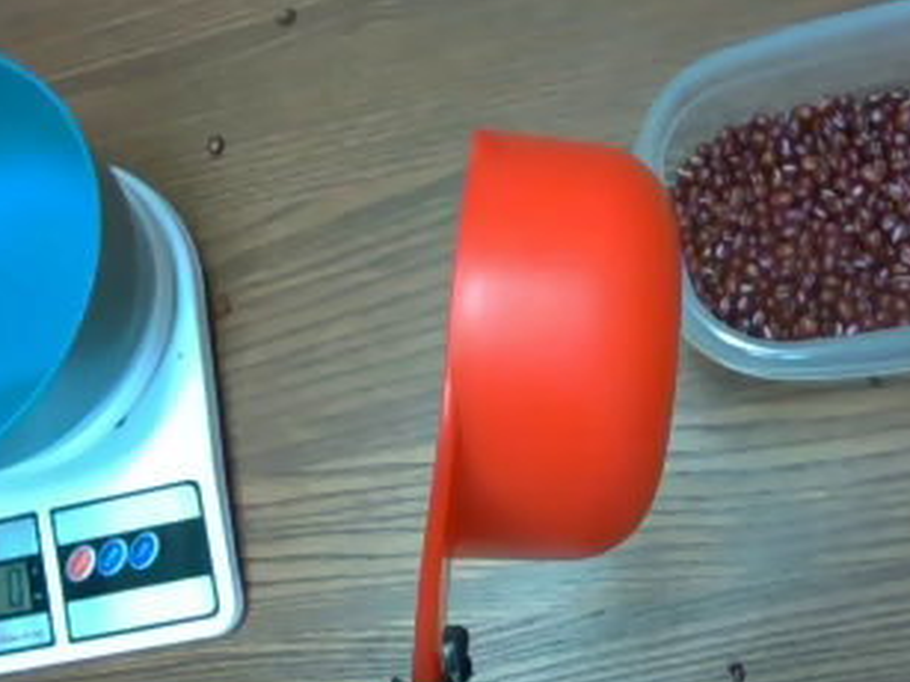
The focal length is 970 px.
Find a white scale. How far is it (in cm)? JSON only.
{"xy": [63, 553], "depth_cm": 39.6}
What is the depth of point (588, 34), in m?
0.419
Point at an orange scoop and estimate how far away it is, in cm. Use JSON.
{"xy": [585, 502], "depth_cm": 11.5}
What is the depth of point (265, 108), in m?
0.443
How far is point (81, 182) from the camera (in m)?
0.397
